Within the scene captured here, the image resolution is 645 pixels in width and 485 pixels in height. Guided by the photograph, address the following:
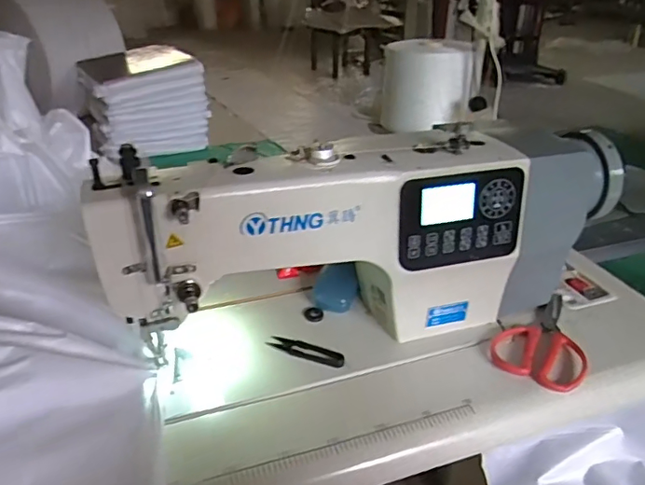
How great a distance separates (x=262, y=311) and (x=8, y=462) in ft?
1.076

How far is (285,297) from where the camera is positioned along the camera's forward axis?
0.737 m

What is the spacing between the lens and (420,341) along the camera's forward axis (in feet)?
2.178

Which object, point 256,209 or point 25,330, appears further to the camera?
point 25,330

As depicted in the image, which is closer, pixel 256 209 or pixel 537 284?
pixel 256 209

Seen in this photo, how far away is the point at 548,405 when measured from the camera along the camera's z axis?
23.12 inches

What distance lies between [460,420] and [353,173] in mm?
283

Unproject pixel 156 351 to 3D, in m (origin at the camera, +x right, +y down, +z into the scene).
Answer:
(-0.193, 0.126, 0.620)

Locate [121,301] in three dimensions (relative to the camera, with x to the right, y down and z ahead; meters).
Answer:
(-0.197, 0.058, 0.525)

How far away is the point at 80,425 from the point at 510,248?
490 mm

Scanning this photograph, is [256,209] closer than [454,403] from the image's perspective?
Yes

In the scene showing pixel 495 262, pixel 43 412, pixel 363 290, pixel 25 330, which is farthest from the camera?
pixel 363 290

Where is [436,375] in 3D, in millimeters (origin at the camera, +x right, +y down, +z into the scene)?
(129, 151, 606)

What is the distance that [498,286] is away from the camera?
2.210 ft

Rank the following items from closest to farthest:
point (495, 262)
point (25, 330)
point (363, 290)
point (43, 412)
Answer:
point (43, 412)
point (25, 330)
point (495, 262)
point (363, 290)

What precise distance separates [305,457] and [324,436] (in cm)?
3.0

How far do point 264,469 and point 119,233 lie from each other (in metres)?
0.256

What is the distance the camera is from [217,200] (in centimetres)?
49.2

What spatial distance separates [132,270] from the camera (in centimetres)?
50.4

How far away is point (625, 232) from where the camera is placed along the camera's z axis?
157.7 cm

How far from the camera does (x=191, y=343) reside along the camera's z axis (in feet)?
2.232

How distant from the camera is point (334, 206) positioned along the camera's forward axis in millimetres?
542

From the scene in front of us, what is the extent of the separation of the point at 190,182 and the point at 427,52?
1.987 ft
